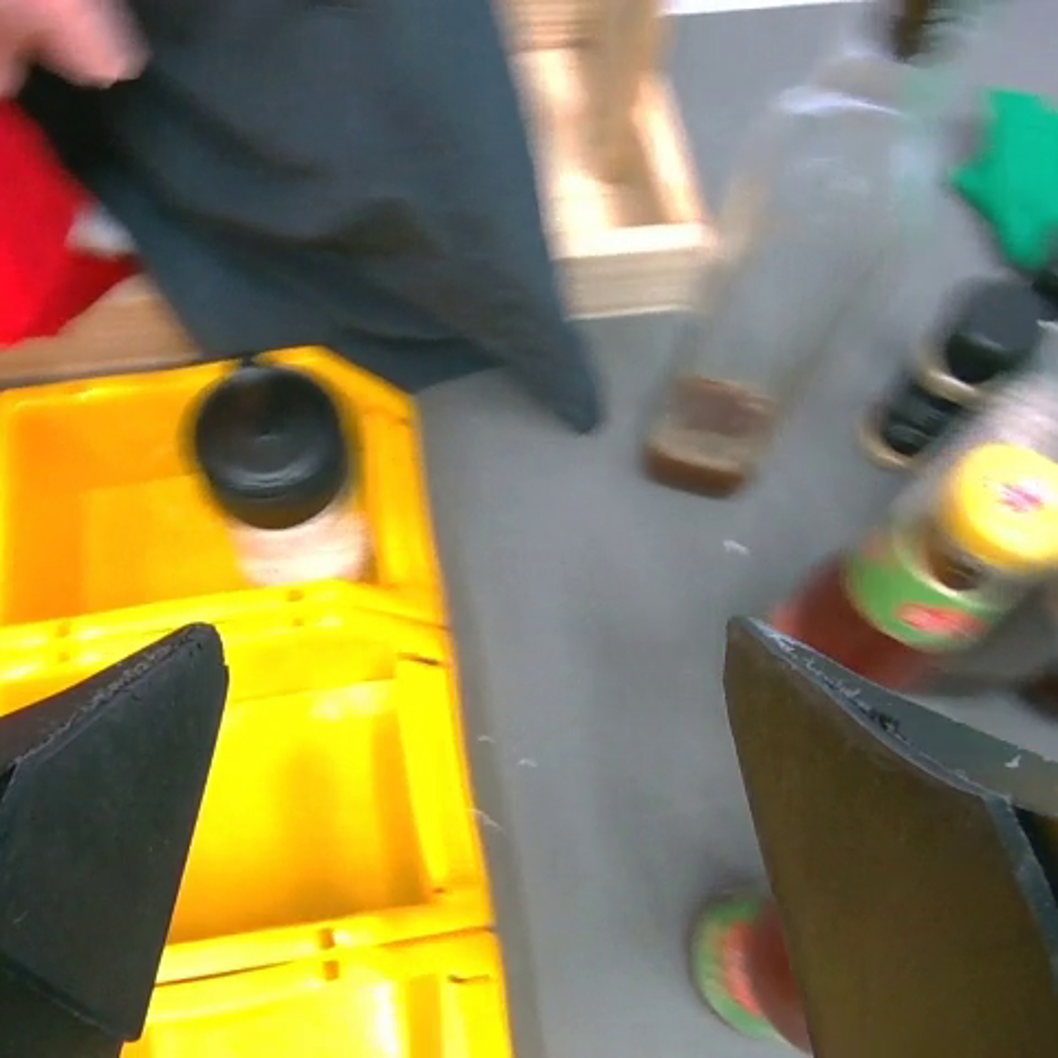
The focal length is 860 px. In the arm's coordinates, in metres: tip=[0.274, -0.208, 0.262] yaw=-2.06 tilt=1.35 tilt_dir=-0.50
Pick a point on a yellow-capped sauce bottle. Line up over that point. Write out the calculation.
Yellow-capped sauce bottle: at (957, 554)
Spot straight below the gripper: (456, 824)
Gap right in the image ≈ 0.136 m
Gap up in the image ≈ 0.052 m
Image right, in the arm's axes = (cos(yaw), sin(yaw)) = (cos(-2.06), sin(-2.06)) = (-0.470, -0.883)
Image up, in the arm's axes = (-sin(yaw), cos(yaw)) = (0.883, -0.470)
Move = gap right × image right + gap up × image up = 0.136 × (-0.470, -0.883) + 0.052 × (0.883, -0.470) = (-0.018, -0.145) m
New position = tip + move = (0.274, -0.208) + (-0.018, -0.145) = (0.256, -0.353) m
Length of the move = √((-0.018)² + (-0.145)²) = 0.146 m
Already lined up (within 0.02 m)? 0.146 ≥ 0.02, so no
